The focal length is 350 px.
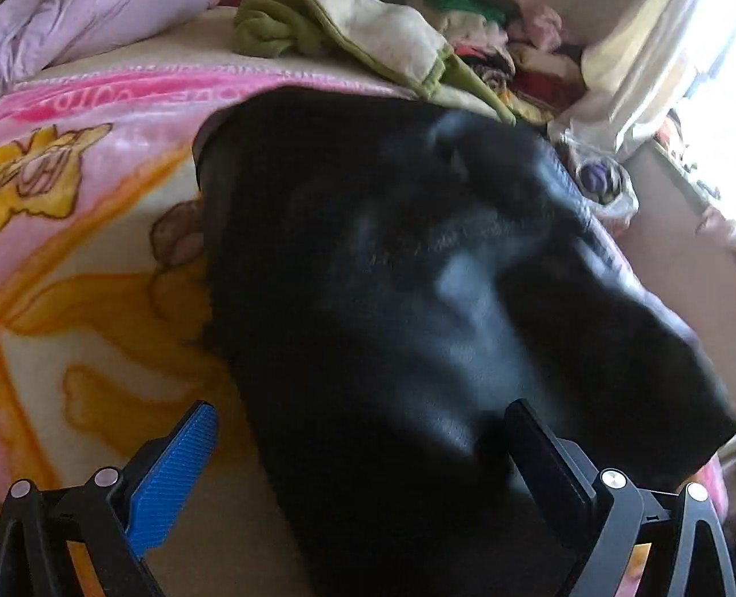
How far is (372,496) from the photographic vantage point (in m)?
0.089

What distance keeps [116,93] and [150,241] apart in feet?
0.997

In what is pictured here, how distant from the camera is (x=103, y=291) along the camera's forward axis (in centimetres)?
17.5

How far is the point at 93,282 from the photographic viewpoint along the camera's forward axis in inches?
6.90

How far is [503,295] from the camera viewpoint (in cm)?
13.3

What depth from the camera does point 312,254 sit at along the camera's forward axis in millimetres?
120

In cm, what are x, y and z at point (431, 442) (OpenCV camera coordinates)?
(1.8, 4.1, 9.4)

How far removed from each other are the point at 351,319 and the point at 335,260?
0.022 meters

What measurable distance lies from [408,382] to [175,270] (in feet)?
0.577

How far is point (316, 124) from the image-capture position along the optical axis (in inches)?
5.75

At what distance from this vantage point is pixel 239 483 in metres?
0.144

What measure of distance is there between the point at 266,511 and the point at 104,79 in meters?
0.572

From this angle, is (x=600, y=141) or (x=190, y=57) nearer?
(x=190, y=57)

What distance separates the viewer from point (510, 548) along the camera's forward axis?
80 millimetres

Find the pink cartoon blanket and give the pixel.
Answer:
[44, 241]

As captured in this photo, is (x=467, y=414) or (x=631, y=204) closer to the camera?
(x=467, y=414)

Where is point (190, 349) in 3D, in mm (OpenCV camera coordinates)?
(-99, 28, 177)

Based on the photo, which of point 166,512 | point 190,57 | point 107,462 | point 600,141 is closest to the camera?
point 166,512
